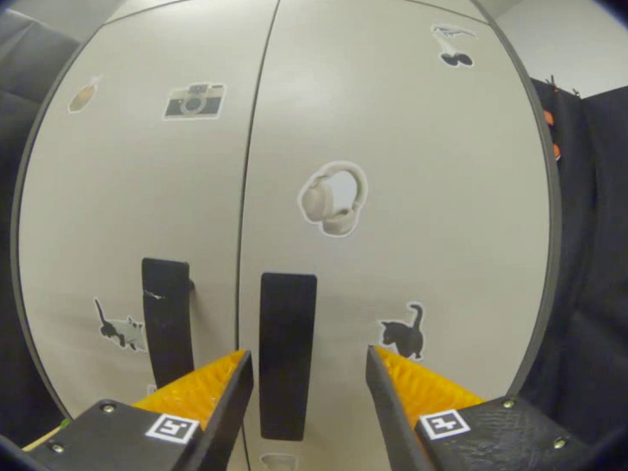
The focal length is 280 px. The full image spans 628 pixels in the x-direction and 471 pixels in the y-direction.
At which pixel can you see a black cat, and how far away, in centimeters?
(402, 331), 16.3 centimeters

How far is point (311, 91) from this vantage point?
0.17 metres

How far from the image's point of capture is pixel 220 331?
161 mm

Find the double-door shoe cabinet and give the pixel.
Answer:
[307,135]

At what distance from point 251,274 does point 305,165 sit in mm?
82

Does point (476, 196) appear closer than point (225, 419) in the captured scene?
No

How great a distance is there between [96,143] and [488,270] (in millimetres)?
323

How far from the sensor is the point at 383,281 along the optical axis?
164 mm

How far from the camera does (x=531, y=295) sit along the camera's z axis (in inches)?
6.40

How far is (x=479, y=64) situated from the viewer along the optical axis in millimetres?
171

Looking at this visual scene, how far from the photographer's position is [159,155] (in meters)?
0.16

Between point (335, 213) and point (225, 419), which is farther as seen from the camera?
point (335, 213)

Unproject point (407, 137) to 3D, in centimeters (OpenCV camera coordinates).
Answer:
(6.3, -7.4, 16.6)

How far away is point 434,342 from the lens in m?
0.16

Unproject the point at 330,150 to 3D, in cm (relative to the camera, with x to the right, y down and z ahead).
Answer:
(1.0, -6.0, 16.5)

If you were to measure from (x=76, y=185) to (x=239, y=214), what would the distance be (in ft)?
0.51

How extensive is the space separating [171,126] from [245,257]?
12.0 cm

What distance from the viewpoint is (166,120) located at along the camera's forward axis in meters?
0.16
